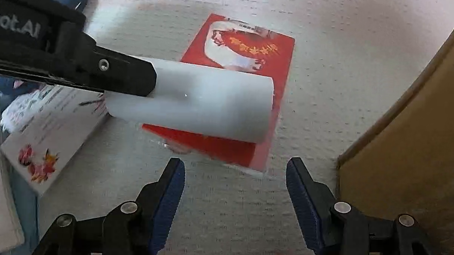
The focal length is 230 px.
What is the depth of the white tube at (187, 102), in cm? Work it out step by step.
Physical span: about 3.7 cm
Opposite edges: (183, 130), (194, 64)
Span in pixels = sqrt((194 - 183)^2 + (130 - 64)^2) = 67 px
Depth = focal length * physical span / span in pixels = 230 * 3.7 / 67 = 12.7 cm
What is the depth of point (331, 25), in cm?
24.8
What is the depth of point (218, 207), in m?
0.127
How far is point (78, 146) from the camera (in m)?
0.131
